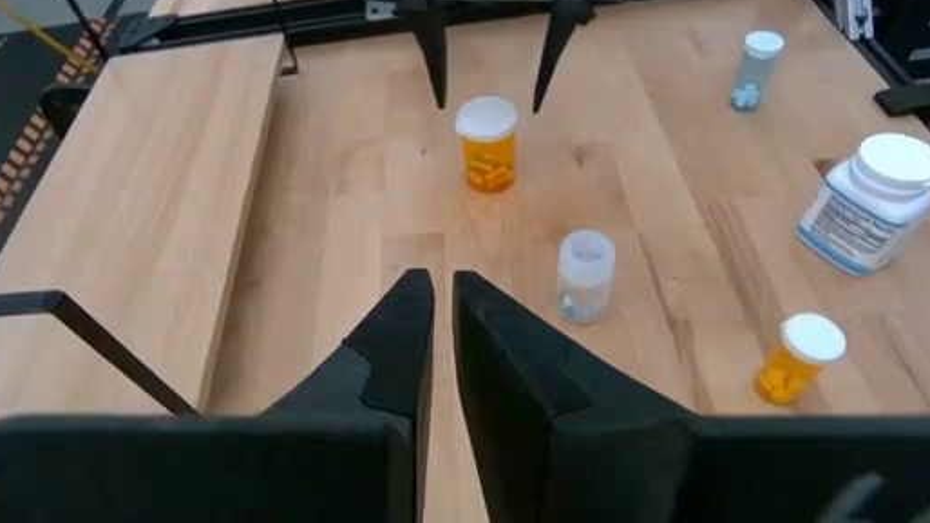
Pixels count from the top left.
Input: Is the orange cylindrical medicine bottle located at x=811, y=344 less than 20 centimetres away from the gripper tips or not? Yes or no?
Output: no
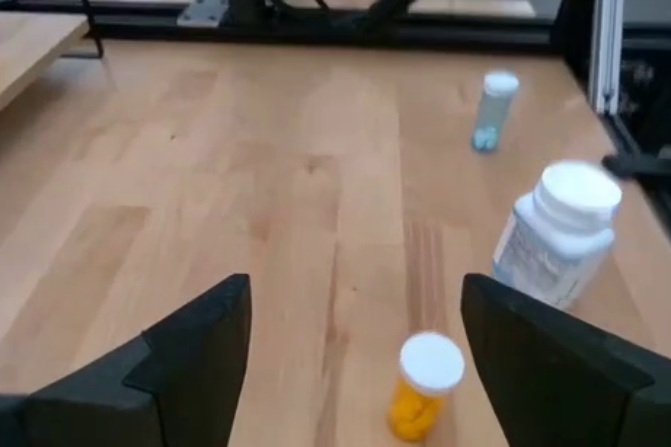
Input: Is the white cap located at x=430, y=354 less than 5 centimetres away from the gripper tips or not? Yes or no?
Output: no
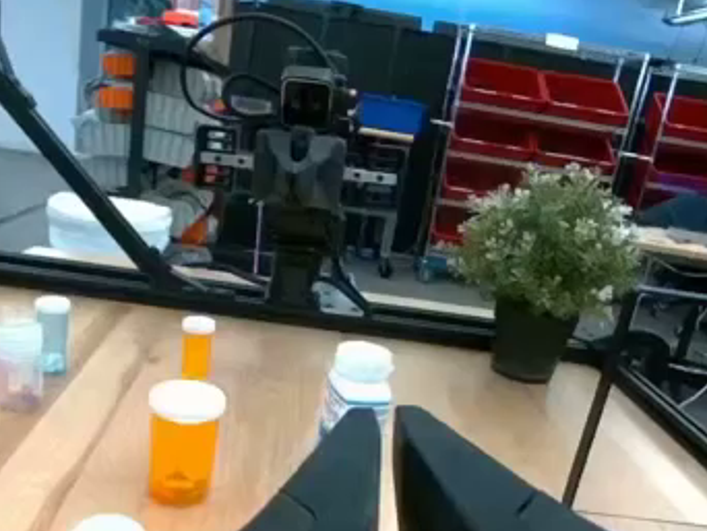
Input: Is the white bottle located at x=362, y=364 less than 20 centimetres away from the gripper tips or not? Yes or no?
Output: no
